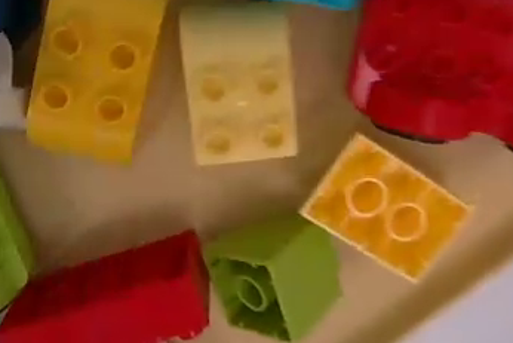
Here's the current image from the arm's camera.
The yellow block @ (235, 46) doesn't move. Which way, right or left, does the yellow brick @ (106, 6) need to travel in the image to reach it? Answer: Right.
Is the yellow block @ (235, 46) narrow enough to grasp if the fingers open to 60mm? Reply YES or NO. Answer: YES.
